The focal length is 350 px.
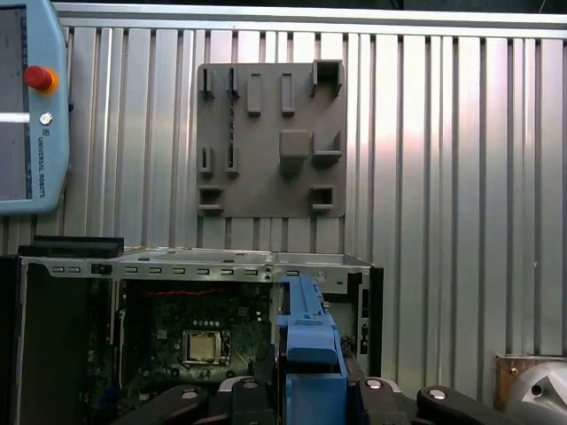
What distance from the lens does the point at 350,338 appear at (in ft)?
1.078

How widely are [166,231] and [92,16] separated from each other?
13.04 inches

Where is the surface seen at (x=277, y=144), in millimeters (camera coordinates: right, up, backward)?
(-8, 99, -486)

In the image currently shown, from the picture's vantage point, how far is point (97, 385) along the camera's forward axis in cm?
46.8

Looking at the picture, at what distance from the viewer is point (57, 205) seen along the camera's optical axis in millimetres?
466

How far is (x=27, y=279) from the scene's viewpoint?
32.6 cm

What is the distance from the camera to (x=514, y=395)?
18.25 inches

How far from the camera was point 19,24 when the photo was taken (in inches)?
18.21

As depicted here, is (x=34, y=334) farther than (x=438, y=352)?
No

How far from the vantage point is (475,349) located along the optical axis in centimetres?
48.7

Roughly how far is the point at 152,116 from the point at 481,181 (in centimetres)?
47.6

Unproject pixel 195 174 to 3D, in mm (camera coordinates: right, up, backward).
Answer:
(-124, 59, -493)

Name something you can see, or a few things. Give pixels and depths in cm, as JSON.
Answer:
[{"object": "teach pendant", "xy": [27, 106], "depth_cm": 46.0}]

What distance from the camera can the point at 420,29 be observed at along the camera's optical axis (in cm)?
50.1

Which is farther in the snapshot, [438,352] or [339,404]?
[438,352]

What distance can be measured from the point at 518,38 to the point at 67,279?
69.2cm

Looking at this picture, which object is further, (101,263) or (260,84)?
(260,84)

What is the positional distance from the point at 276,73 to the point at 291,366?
44.1 centimetres
